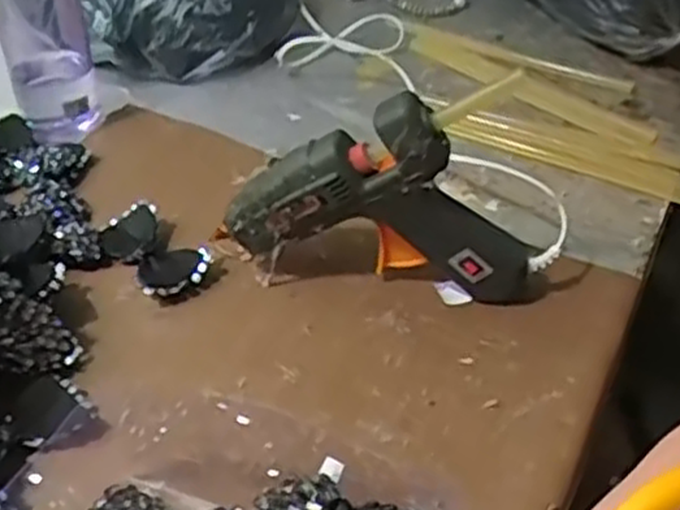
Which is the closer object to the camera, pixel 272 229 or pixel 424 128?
pixel 424 128

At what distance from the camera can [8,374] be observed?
0.482m

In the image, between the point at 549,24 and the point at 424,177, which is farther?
the point at 549,24

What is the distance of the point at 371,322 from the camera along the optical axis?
548 mm

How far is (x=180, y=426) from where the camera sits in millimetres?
487

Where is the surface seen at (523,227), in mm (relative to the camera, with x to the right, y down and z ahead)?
(144, -22, 645)

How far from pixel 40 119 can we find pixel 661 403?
37.54 inches

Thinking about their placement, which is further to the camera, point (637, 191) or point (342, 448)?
point (637, 191)

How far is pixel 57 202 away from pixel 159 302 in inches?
5.14

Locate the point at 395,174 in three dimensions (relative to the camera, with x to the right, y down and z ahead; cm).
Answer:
(3.4, -4.9, 50.2)

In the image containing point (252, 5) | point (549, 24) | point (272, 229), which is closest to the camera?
point (272, 229)

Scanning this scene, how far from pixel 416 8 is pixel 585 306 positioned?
49.8cm

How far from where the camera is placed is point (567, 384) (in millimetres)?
505

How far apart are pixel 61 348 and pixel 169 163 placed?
22.2 centimetres

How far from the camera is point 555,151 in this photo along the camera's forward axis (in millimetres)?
711

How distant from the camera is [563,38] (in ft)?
2.918

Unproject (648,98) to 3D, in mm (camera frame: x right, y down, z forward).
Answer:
(296, -151, 791)

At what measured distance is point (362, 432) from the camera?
1.576 feet

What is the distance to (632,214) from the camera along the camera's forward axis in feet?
2.125

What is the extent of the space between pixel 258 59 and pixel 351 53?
3.74 inches

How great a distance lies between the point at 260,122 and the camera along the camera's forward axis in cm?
76.5

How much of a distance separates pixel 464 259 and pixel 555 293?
8.0cm

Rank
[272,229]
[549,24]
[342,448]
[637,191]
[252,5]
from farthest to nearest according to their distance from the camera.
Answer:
1. [549,24]
2. [252,5]
3. [637,191]
4. [272,229]
5. [342,448]
